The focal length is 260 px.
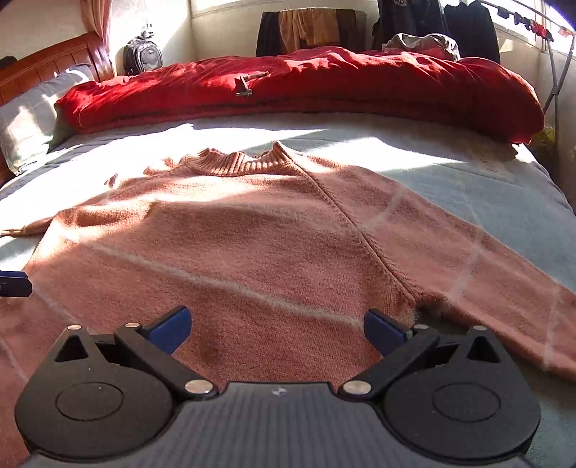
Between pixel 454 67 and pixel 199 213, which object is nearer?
pixel 199 213

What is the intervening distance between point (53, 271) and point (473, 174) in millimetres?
604

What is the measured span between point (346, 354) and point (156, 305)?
147 millimetres

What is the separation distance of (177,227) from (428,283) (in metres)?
0.23

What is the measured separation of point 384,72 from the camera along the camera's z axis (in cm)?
44.8

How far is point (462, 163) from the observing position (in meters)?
0.35

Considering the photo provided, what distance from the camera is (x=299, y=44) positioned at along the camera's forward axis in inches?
49.42

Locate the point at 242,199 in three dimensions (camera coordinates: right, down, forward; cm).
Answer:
(-3.9, -5.2, 28.5)

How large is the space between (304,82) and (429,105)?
0.936 feet

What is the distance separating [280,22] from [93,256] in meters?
1.68

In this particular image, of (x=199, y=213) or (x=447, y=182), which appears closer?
(x=199, y=213)

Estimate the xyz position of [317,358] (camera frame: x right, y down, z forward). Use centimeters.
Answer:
(2.4, 6.9, 15.7)

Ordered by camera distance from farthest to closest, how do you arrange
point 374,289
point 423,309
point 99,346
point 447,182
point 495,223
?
1. point 447,182
2. point 495,223
3. point 374,289
4. point 423,309
5. point 99,346

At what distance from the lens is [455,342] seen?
6.9 cm

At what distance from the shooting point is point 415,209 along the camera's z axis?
25.7 centimetres

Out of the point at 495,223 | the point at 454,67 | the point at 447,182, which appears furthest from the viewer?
the point at 454,67

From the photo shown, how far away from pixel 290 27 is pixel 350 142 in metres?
1.40

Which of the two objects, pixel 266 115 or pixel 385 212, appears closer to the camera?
pixel 385 212

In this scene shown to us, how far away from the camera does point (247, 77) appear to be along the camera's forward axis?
1.963 ft

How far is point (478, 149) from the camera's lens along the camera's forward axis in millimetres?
395

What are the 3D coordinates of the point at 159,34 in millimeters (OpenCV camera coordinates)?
(-961, -1722, 1488)

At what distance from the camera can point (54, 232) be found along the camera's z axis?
28.8 cm

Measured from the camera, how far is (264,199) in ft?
0.91
